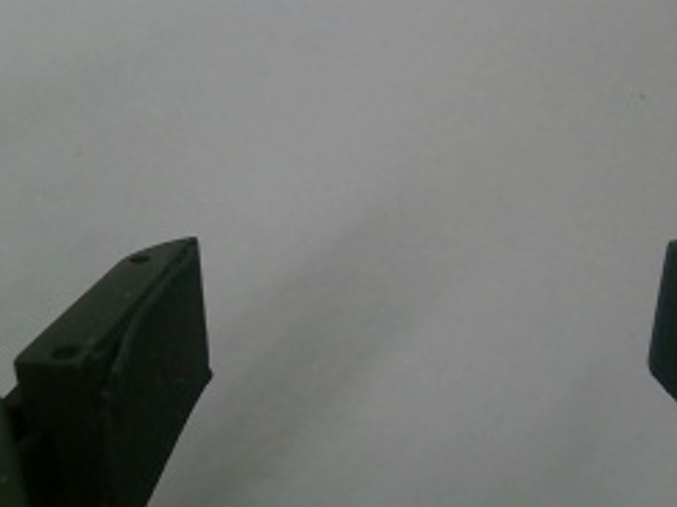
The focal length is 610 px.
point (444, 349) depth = 16 centimetres
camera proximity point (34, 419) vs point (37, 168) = point (34, 419)
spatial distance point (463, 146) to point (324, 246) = 6 centimetres
